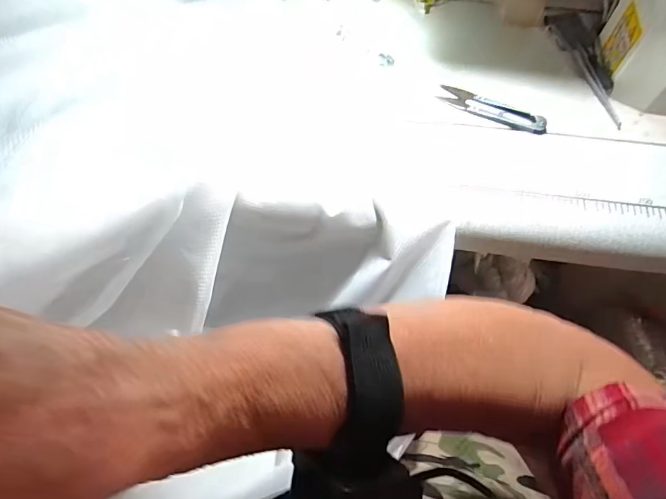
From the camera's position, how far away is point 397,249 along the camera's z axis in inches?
14.26

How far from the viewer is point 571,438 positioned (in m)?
0.19

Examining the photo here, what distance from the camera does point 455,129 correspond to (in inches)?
15.86

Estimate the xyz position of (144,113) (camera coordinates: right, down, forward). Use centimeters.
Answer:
(-16.7, -12.1, 40.0)

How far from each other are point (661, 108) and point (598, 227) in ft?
0.45

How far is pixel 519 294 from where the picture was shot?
517mm

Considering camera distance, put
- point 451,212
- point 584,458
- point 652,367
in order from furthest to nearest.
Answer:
point 652,367
point 451,212
point 584,458

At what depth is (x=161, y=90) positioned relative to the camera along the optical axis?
40.4 centimetres

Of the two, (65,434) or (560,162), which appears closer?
(65,434)

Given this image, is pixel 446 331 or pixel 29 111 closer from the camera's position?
pixel 446 331

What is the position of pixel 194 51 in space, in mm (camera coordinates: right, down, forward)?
(-126, -181, 409)

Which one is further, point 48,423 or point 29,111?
point 29,111

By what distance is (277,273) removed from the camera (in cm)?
44.5

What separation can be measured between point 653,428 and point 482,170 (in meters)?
0.24

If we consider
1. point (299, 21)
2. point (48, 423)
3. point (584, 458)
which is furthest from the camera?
point (299, 21)

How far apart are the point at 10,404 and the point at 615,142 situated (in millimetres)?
445

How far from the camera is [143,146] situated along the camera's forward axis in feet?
1.31

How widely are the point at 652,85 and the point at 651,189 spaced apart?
0.304 feet

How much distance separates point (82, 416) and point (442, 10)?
491 mm

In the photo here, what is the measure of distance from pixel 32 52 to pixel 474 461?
519mm

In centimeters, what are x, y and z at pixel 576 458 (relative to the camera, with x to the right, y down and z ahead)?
(10.2, 8.8, 18.8)

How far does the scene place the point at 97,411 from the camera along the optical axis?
0.10 metres

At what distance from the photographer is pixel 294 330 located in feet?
0.52
